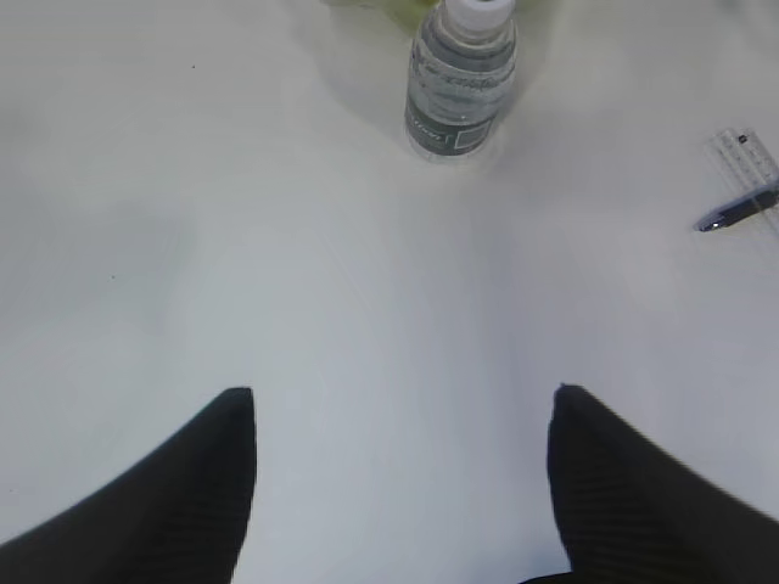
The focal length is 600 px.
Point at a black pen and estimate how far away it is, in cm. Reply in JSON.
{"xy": [758, 201], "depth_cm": 42.6}
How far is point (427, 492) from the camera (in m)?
0.402
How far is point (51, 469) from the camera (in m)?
0.404
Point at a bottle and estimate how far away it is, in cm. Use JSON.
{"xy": [464, 51], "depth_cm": 29.6}
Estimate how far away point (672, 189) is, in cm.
43.2
